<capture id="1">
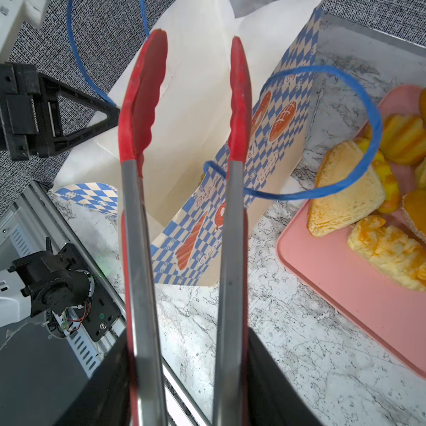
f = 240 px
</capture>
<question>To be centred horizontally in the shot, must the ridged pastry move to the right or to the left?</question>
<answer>left</answer>
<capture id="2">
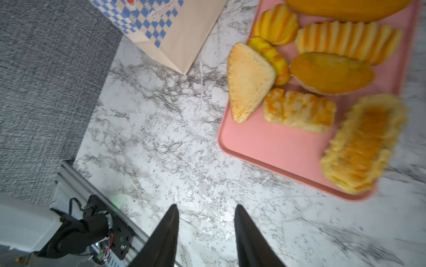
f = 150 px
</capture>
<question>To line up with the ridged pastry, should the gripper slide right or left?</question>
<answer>right</answer>
